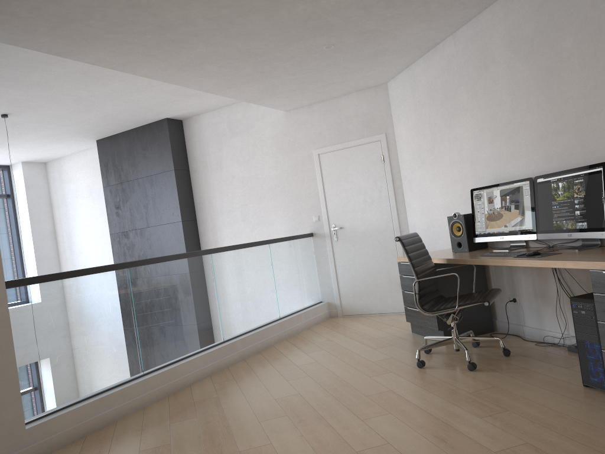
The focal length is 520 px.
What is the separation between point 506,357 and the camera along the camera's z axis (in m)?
3.84

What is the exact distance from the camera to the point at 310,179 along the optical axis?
21.9 ft

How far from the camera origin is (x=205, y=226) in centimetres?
758

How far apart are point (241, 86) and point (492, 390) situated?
12.2 ft

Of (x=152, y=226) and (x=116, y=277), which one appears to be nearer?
(x=116, y=277)

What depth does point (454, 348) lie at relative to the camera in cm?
431

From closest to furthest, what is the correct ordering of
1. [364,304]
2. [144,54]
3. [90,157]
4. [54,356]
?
1. [54,356]
2. [144,54]
3. [364,304]
4. [90,157]

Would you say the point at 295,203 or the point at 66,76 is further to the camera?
the point at 295,203

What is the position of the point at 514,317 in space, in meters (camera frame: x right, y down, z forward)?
(1.80, 0.77, 4.45)

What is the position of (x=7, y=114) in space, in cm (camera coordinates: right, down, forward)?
(-347, -132, 615)

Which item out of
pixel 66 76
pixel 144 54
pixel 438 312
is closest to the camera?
pixel 438 312

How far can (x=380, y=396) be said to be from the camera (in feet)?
11.2

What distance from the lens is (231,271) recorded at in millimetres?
5215

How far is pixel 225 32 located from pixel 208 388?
2.78 metres

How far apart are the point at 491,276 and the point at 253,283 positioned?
2353mm

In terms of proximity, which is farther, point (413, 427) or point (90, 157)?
point (90, 157)

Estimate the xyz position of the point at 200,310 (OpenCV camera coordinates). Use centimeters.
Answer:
(-92, 75, 475)

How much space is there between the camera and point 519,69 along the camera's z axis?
3976 mm

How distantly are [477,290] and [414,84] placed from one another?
2270 millimetres

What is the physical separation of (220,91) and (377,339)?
2.97 m

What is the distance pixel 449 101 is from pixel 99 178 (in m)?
6.00

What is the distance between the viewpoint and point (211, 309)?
16.0 ft

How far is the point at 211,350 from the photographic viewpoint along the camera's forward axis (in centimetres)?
470
